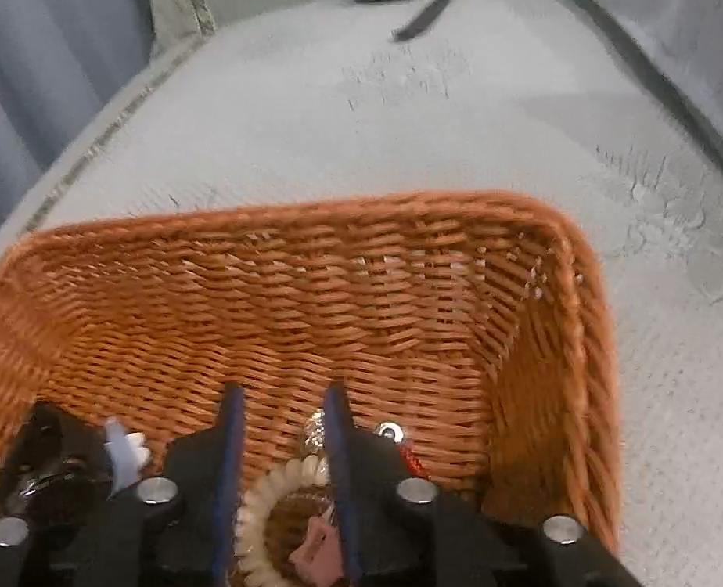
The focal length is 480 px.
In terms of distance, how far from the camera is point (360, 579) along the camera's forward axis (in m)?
0.07

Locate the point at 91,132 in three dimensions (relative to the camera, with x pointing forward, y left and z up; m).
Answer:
(0.575, 0.375, 0.230)

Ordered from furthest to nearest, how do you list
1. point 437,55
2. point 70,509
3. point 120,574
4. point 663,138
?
point 437,55 > point 663,138 > point 70,509 > point 120,574

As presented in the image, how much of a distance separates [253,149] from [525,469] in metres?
0.33

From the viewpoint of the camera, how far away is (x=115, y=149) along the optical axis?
475 mm

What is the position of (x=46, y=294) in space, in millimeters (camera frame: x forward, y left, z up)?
(236, 181, -1)

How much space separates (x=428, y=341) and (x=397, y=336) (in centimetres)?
1.3

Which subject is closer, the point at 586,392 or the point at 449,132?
the point at 586,392

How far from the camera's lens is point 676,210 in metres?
0.25

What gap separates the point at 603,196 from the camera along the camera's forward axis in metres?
0.26

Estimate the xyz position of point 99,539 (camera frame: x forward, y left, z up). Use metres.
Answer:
(0.060, 0.039, -0.039)

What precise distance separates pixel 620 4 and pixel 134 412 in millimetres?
579

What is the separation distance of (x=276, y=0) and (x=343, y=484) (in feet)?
3.05

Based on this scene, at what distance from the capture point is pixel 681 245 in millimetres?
227

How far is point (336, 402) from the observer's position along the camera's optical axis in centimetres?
11.1

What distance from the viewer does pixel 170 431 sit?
18.8 centimetres

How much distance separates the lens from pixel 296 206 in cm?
18.8

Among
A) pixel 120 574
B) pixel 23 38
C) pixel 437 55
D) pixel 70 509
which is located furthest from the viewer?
pixel 23 38

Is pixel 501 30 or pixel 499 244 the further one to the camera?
pixel 501 30

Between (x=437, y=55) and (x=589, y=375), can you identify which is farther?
(x=437, y=55)

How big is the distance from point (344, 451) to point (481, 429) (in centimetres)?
9.2

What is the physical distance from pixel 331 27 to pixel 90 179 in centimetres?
39.0

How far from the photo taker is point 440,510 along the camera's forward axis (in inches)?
3.03
